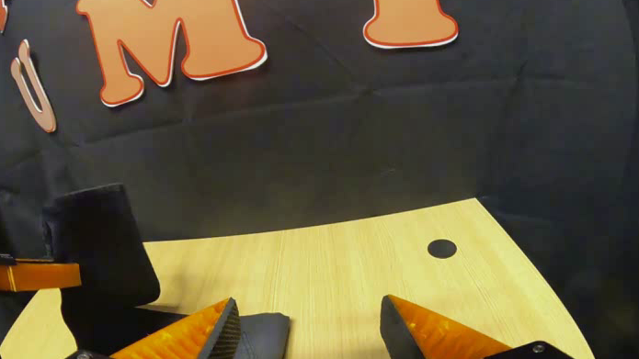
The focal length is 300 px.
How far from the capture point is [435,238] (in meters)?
0.490

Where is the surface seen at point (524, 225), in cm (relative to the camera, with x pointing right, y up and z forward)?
(48.7, -12.2, 56.7)

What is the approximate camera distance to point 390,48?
0.423 metres

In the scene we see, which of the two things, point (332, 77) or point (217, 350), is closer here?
point (217, 350)

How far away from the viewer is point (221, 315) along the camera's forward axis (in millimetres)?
129

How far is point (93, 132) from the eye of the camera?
51.3cm

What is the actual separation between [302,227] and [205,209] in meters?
0.220

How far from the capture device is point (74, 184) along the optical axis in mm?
599

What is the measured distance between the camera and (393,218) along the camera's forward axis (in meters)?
0.585

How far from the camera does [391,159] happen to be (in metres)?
0.534

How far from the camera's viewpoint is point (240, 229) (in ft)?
2.105

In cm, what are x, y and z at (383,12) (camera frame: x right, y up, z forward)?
(10.7, 29.9, 39.0)

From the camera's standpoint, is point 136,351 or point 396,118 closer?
point 136,351

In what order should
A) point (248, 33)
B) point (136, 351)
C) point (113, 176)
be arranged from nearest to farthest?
1. point (136, 351)
2. point (248, 33)
3. point (113, 176)

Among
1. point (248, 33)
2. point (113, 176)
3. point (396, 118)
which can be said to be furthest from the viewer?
point (113, 176)

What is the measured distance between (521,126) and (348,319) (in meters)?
0.506

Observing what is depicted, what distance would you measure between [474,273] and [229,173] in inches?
19.06

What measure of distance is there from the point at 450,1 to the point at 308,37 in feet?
0.834

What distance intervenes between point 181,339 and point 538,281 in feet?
1.524

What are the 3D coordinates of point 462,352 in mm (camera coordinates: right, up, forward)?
(58, -77, 87)

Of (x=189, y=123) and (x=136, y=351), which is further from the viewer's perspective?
(x=189, y=123)

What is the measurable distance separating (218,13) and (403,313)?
506 millimetres

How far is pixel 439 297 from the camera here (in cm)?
36.0
